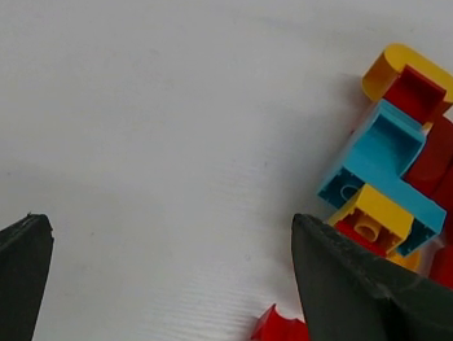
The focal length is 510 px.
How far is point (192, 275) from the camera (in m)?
0.296
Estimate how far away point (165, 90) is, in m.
0.356
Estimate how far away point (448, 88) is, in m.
0.355
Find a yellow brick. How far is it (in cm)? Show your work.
Location: (378, 219)
Edge pixels: (347, 202), (402, 240)
Size in pixels = sqrt((402 - 347)^2 + (240 - 202)^2) = 67 px
Real size: about 3.4 cm
Distance from the camera = focal length * real size / size in pixels = 510 * 3.4 / 67 = 25.9 cm
